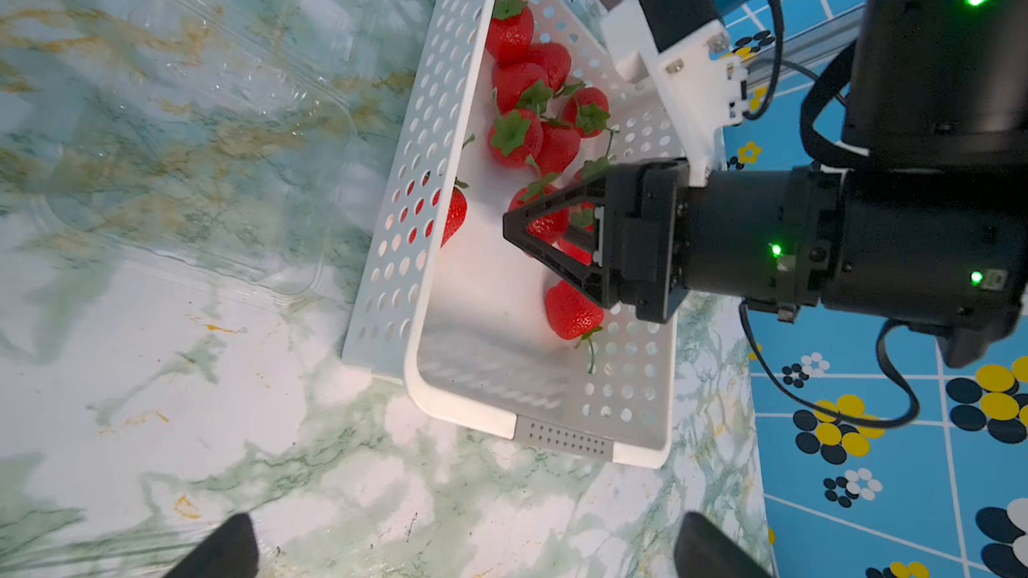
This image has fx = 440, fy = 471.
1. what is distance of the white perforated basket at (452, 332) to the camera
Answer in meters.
About 0.287 meters from the camera.
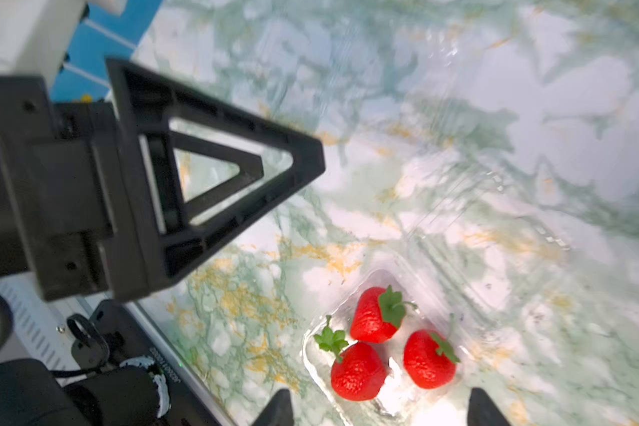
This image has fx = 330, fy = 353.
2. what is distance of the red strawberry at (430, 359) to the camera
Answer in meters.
About 0.236 meters from the camera.
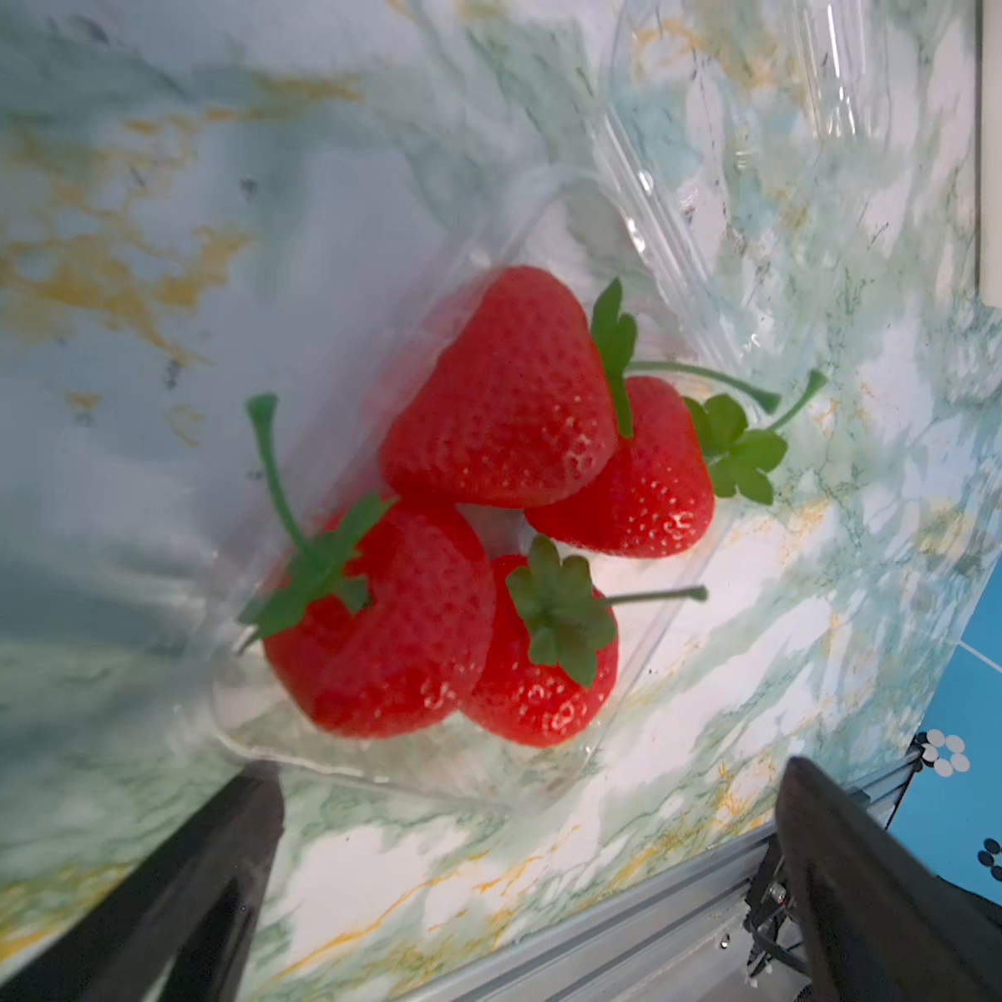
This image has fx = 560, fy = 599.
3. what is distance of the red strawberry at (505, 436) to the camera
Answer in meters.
About 0.096 meters from the camera.
